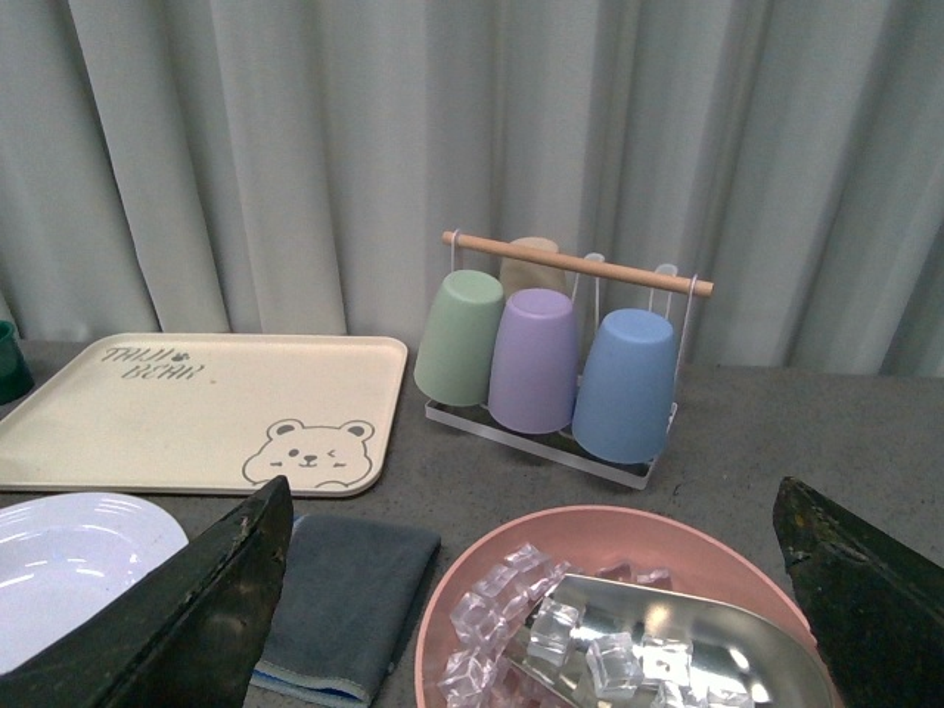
* **end effector lateral offset to the cup rack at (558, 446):** Right 7.0 centimetres.
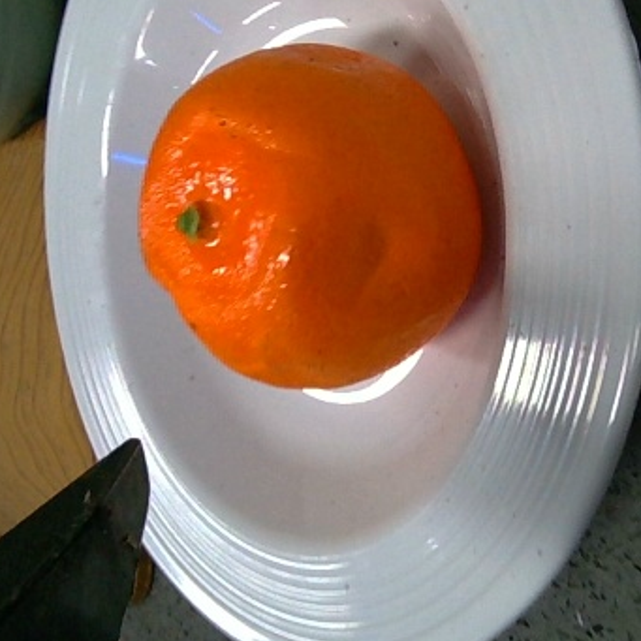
* **end effector lateral offset to the plate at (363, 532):** Left 1.1 centimetres.
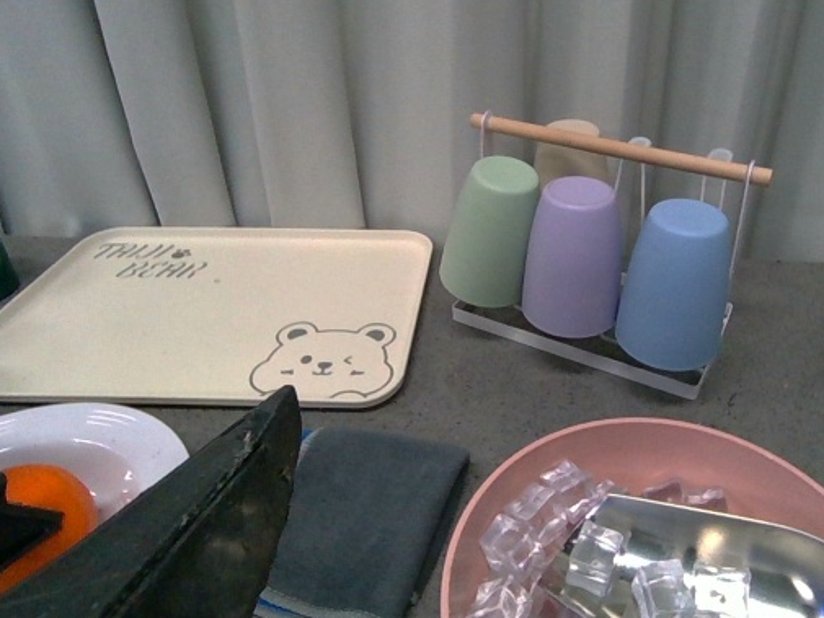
* **end effector lateral offset to the orange:** Left 27.6 centimetres.
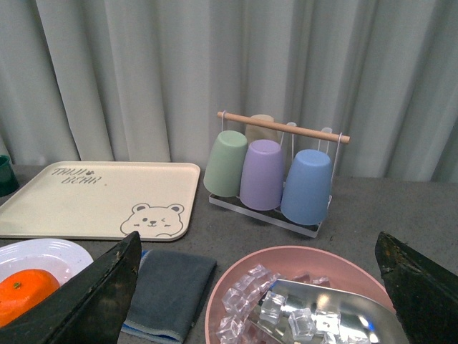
* **end effector lateral offset to the orange:** Left 26.4 centimetres.
